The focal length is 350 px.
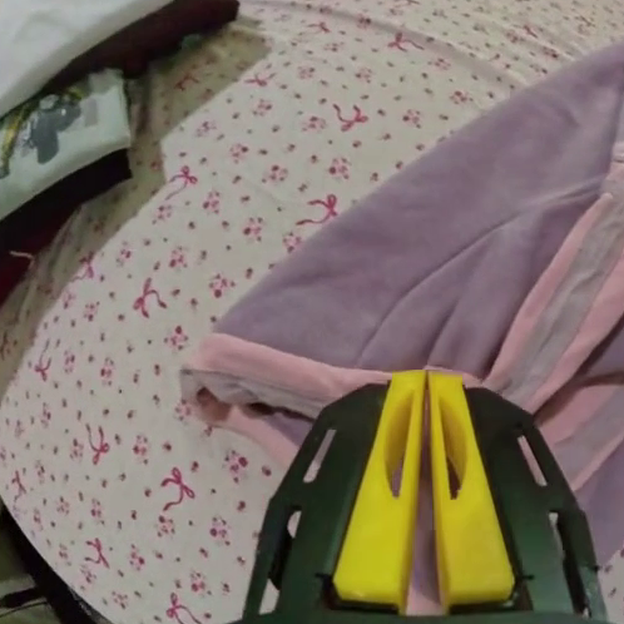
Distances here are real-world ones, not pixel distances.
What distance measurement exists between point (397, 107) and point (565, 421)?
260mm

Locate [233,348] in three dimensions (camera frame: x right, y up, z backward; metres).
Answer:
(-0.042, -0.018, -0.191)

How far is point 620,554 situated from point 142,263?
16.25 inches

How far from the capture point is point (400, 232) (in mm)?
208

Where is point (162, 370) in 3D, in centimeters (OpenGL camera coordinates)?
(-10.8, -3.6, -24.4)

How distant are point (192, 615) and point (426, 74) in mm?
466

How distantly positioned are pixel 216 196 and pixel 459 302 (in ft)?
0.65

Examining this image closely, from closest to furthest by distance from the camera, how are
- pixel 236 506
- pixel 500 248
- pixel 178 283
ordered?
1. pixel 500 248
2. pixel 236 506
3. pixel 178 283

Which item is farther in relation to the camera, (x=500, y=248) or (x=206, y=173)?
(x=206, y=173)

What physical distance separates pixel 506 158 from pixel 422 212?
7.0 cm

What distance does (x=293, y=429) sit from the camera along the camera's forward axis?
0.20 meters

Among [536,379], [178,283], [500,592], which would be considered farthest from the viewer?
[178,283]

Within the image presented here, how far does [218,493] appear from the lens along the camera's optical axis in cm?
21.2

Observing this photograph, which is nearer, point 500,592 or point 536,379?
point 500,592

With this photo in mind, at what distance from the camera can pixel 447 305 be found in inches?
7.08

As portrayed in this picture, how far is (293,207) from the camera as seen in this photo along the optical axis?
25.0 centimetres

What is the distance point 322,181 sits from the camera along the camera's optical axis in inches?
9.89

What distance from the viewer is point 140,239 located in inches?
10.96

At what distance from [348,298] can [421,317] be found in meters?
0.04

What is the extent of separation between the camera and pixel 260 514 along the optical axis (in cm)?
20.2

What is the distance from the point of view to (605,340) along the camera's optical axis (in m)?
0.14

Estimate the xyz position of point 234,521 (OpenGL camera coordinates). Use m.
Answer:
(-0.058, -0.130, -0.205)

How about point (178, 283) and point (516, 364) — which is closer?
point (516, 364)
